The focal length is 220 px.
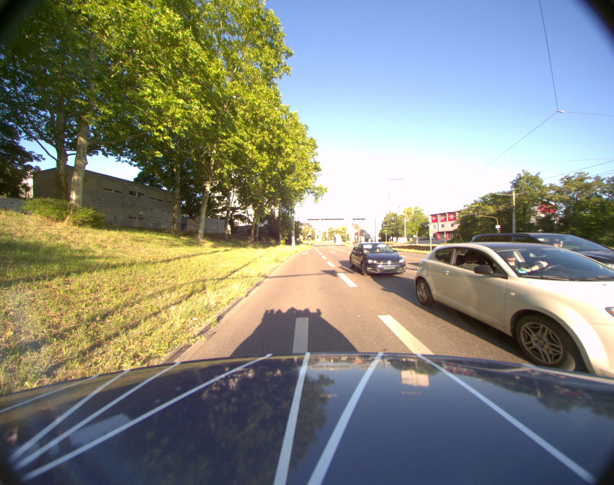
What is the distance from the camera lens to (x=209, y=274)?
9.84 m

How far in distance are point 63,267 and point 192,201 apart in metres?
31.9

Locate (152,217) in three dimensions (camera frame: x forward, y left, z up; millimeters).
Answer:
(28184, 20287, 3643)

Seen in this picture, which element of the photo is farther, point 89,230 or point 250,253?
point 250,253

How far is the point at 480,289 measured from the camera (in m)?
3.29

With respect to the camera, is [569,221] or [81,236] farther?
[569,221]

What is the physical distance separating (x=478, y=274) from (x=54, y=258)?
11232 mm

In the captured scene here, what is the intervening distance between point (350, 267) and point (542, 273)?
27.8ft

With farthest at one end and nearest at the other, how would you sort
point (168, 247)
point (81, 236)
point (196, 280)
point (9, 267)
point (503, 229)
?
point (503, 229)
point (168, 247)
point (81, 236)
point (196, 280)
point (9, 267)

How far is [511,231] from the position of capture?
1814 inches

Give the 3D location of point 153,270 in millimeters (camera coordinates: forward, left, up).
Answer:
(8214, 5880, -968)

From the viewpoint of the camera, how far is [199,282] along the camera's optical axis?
7.93 m

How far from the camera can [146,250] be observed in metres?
11.2

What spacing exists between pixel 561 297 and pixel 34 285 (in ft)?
30.9

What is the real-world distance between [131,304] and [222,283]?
11.5ft

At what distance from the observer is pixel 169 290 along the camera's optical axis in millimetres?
6628

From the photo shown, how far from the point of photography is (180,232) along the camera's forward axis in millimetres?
29635

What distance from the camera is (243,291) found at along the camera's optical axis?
6896 millimetres

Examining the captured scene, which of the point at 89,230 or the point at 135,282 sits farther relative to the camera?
the point at 89,230

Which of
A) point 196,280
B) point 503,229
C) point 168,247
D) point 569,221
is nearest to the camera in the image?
point 196,280

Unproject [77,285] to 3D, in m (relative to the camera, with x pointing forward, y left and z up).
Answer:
(5.36, 5.74, -1.01)

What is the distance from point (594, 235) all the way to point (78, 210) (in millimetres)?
55063

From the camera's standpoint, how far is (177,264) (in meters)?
10.2
